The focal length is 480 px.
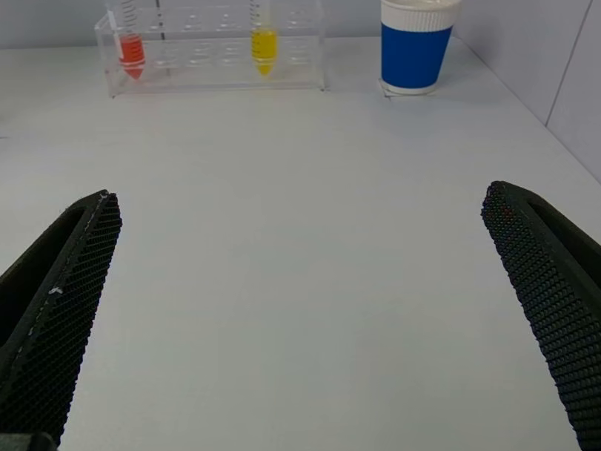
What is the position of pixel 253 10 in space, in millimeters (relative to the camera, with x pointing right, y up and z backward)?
(-49, 219, -486)

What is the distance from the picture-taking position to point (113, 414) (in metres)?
0.227

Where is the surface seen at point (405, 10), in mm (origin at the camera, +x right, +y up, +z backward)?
(97, 200, -455)

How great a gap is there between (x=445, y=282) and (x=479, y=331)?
0.039 m

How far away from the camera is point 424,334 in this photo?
26.9 centimetres

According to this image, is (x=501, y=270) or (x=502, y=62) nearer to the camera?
(x=501, y=270)

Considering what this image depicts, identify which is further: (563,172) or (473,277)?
(563,172)

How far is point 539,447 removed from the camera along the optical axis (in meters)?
0.221

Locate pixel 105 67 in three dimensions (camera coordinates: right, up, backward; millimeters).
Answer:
(-209, 169, -499)

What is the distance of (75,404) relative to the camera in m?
0.228

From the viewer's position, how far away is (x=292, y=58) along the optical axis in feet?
1.817

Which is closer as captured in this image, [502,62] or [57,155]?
[57,155]

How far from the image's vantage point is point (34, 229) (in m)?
0.335

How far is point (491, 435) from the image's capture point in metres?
0.225

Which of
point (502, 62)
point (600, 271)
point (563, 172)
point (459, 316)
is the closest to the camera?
point (600, 271)

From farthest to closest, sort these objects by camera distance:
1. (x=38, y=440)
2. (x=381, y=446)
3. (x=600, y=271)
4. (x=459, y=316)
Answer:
(x=459, y=316) > (x=381, y=446) > (x=600, y=271) > (x=38, y=440)

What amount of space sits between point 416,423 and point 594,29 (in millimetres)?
342

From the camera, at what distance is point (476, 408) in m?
0.235

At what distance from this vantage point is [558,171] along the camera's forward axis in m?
0.403

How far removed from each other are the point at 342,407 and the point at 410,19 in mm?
370

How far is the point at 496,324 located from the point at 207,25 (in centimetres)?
55.5

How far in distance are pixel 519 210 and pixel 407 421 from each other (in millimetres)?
151

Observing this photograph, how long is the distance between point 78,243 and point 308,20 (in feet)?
2.078
